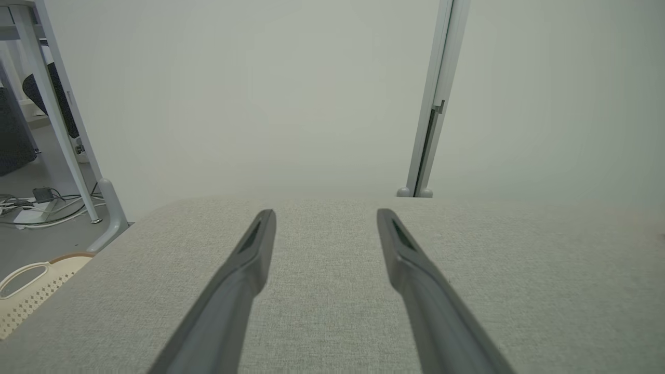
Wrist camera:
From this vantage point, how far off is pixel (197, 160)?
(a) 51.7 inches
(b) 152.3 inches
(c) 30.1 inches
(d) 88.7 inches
(c)

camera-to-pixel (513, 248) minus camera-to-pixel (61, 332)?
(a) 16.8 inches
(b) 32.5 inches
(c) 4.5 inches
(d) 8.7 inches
(c)

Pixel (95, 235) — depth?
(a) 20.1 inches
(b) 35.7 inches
(b)

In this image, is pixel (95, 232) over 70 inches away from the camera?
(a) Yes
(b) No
(b)

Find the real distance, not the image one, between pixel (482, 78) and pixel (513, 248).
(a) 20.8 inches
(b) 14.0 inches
(a)

